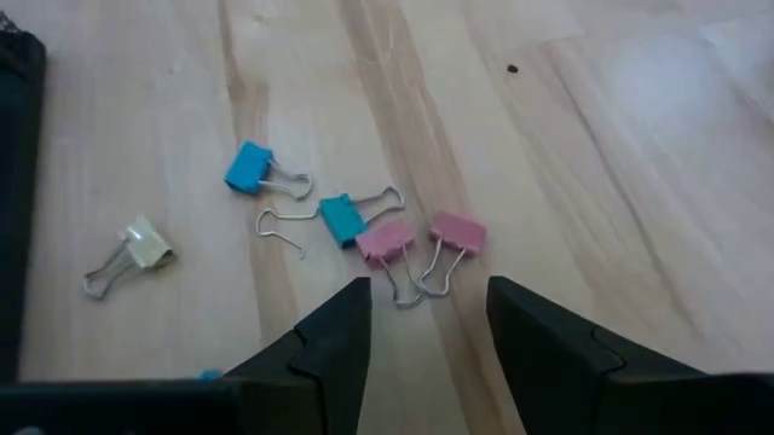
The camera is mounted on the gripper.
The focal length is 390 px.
### how far to strafe and how far to raise or lower to aim at the pink clip located at 461,233
Use inches. Answer in JSON. Use signs: + is left and up.
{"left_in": -0.5, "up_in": 0.4}

### Compute the lateral displacement of the pale yellow clip located at 146,247 from the center of the fingertips. Use inches. Answer in JSON. Use signs: + is left.
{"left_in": 3.3}

### By how much, and which way, is the blue binder clip located at 254,162 off to the side of the gripper (inches)? Answer in JSON. Use signs: + is left.
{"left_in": 2.1}

